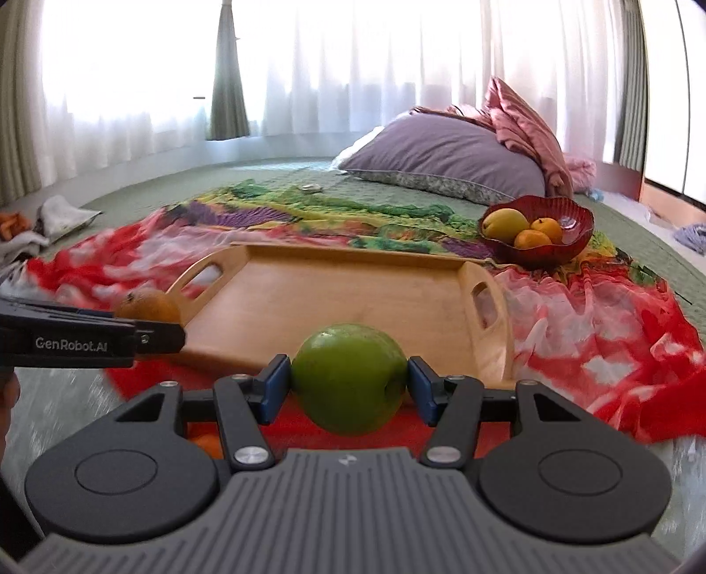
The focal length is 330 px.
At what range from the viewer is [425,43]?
125.3cm

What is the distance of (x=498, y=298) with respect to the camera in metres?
0.314

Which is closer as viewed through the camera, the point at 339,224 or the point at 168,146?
the point at 339,224

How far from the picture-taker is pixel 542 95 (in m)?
1.227

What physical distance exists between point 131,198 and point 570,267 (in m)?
1.322

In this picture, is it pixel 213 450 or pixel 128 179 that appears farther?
pixel 128 179

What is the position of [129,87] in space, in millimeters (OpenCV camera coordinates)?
(-976, -861, 1018)

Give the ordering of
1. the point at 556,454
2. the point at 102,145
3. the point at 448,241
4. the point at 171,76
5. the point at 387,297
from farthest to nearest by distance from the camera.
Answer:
the point at 171,76, the point at 102,145, the point at 448,241, the point at 387,297, the point at 556,454

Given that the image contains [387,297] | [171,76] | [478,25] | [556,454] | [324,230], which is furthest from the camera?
[171,76]

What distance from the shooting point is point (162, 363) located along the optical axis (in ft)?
0.865

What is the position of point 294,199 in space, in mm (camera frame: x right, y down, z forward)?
(-139, -204, 797)

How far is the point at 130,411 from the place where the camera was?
6.7 cm

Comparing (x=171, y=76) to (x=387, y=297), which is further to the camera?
(x=171, y=76)

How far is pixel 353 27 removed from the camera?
1301 mm

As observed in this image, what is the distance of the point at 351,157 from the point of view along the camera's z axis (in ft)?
3.483

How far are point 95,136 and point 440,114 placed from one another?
4.381ft

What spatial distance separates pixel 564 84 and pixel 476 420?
5.790 feet

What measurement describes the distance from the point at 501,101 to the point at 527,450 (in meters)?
1.223

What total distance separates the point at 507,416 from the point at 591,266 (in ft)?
1.558

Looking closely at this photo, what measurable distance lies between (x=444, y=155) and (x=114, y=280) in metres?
0.871

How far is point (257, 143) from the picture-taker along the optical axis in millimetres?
1763

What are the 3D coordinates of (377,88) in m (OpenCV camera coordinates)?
(0.136, -0.970, 1.453)

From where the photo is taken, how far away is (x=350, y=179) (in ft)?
3.584
